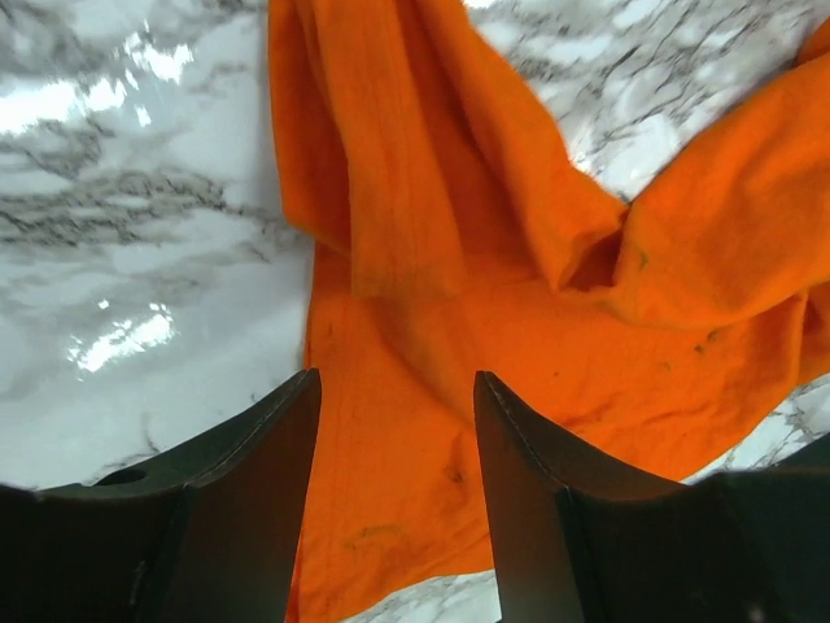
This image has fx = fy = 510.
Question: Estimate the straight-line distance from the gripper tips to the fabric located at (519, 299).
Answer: The gap is 98 mm.

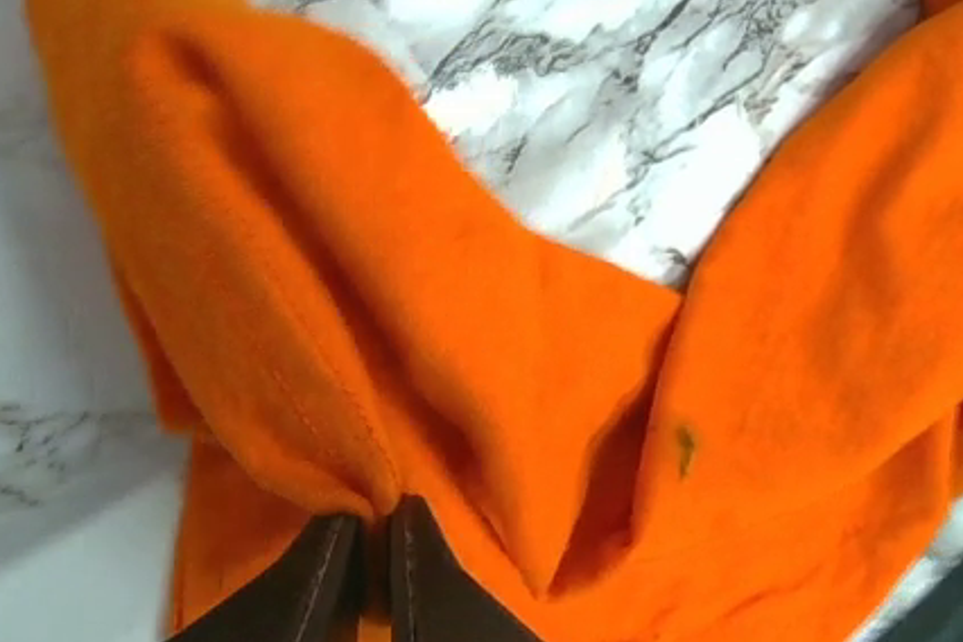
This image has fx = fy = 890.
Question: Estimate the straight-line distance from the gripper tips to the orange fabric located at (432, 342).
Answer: The gap is 30 mm.

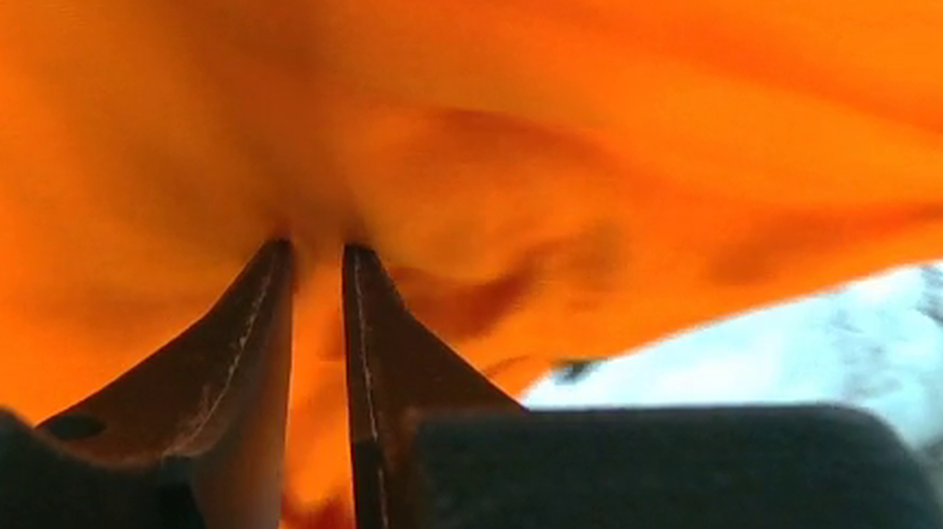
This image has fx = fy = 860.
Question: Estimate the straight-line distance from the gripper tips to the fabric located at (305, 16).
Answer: The gap is 49 mm.

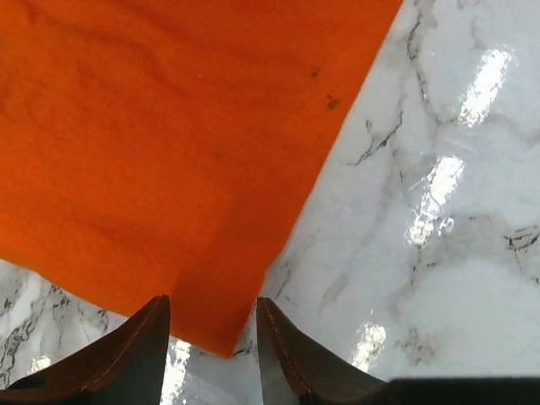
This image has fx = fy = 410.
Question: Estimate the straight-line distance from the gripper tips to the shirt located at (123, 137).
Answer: The gap is 84 mm.

